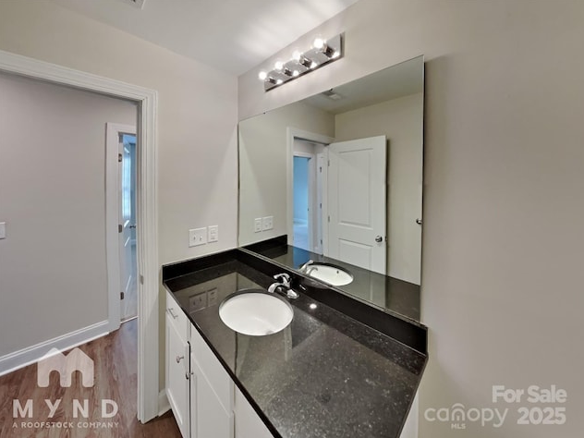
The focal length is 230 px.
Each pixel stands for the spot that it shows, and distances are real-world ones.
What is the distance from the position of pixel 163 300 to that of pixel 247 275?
1.88 ft

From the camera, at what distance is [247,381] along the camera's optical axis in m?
0.75

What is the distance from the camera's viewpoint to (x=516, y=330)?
2.33ft

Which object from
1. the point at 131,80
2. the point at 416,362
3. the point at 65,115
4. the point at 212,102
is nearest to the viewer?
the point at 416,362

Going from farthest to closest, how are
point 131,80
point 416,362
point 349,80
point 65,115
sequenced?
1. point 65,115
2. point 131,80
3. point 349,80
4. point 416,362

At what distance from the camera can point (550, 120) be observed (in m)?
0.64

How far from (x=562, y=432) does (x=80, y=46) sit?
7.87 ft

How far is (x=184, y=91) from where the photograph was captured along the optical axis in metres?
1.54

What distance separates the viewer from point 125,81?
4.32 feet

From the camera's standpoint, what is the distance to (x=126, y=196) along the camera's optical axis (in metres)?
2.90

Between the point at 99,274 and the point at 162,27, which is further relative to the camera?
the point at 99,274

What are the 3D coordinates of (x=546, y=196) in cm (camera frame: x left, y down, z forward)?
(-71, -6, 65)

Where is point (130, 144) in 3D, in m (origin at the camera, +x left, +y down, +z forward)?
(2.54, -1.17, 3.67)

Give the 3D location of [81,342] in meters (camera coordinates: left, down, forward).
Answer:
(2.03, 1.19, 2.26)

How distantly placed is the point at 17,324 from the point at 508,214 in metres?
3.30

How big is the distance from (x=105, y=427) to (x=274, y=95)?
7.77 ft

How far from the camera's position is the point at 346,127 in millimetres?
1209

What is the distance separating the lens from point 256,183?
5.96 ft

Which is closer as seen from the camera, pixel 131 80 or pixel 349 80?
pixel 349 80

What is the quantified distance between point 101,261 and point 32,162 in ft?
3.34

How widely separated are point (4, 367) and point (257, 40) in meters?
3.09

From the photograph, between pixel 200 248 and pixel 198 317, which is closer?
pixel 198 317

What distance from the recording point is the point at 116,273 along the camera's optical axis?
2430 millimetres
